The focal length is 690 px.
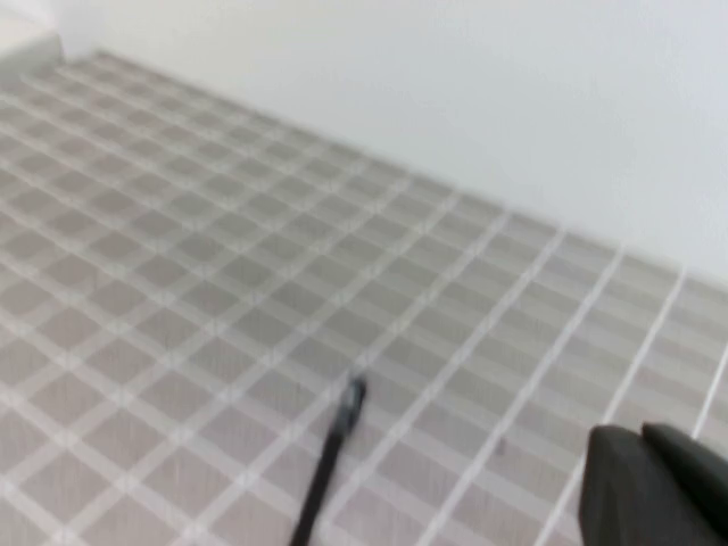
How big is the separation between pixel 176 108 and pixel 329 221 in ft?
0.823

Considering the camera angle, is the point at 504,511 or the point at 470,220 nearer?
the point at 504,511

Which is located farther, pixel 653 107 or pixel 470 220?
pixel 470 220

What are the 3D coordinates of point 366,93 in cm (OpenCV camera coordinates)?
(0.4, -17.8, 63.3)

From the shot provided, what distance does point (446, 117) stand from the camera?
0.605 m

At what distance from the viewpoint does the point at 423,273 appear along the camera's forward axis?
564 mm

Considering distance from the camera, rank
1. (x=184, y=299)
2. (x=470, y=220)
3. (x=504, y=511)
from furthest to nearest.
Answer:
(x=470, y=220), (x=184, y=299), (x=504, y=511)

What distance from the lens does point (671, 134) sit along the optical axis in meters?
0.517

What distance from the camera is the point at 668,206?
55.0cm

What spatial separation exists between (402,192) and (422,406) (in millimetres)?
269

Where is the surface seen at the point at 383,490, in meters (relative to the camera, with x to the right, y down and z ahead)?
(0.012, 0.116, 0.395)

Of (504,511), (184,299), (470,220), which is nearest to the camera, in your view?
(504,511)

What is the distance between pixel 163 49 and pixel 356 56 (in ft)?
0.774

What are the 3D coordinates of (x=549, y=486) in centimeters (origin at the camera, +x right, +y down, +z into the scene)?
(11.2, 11.8, 41.3)

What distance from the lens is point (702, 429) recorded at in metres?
0.468

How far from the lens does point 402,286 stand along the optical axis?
547 mm

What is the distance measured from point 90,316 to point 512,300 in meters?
0.314

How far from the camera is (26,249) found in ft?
1.711

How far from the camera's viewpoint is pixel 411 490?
398 millimetres

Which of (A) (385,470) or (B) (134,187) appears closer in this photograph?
(A) (385,470)

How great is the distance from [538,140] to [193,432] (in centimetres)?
36.1

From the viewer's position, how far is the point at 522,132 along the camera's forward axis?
1.893ft

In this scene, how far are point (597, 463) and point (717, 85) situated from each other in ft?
1.504
